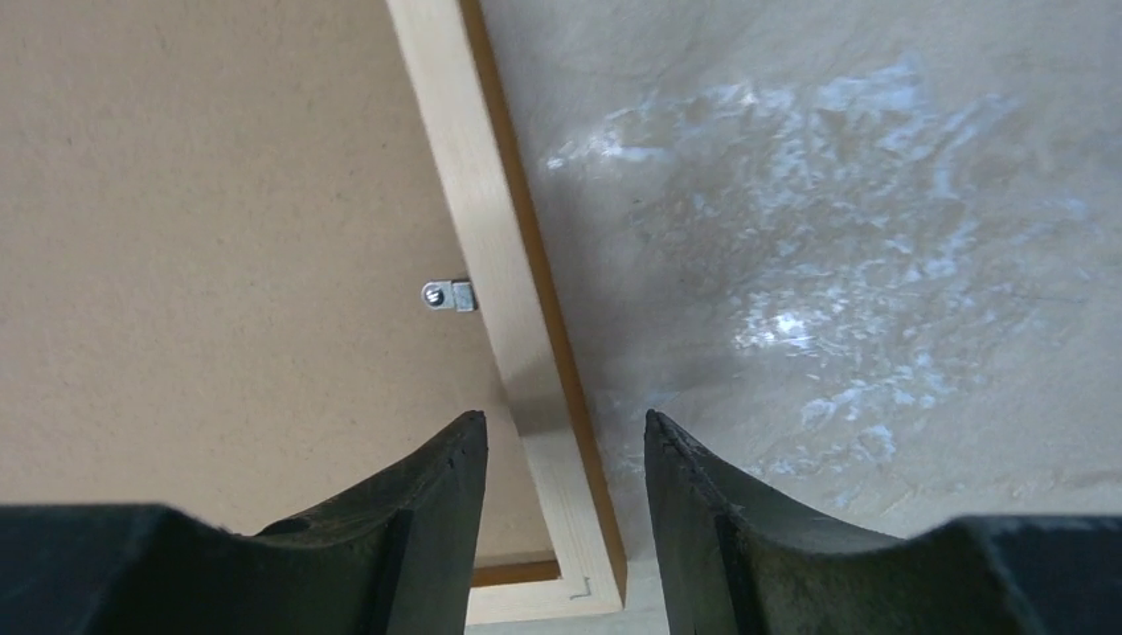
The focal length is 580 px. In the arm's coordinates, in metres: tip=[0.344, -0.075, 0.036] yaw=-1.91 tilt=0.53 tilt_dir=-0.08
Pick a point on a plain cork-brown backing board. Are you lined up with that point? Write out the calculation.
Plain cork-brown backing board: at (236, 367)
Where the gripper would land: (566, 422)
Offset right in the picture ≈ -0.102 m
Offset up in the picture ≈ 0.006 m
Picture right, in the arm's axes = (cos(yaw), sin(yaw)) = (cos(-1.91), sin(-1.91)) = (-0.333, -0.943)
Picture up, in the arm's axes = (-sin(yaw), cos(yaw)) = (0.943, -0.333)
Move = offset right · picture right + offset up · picture up = -0.102 · (-0.333, -0.943) + 0.006 · (0.943, -0.333) = (0.040, 0.094) m
Goal = tip + move = (0.344, -0.075) + (0.040, 0.094) = (0.384, 0.019) m
Length of the move = √(0.040² + 0.094²) = 0.102 m
Lined up (within 0.02 m)? 0.102 ≥ 0.02, so no
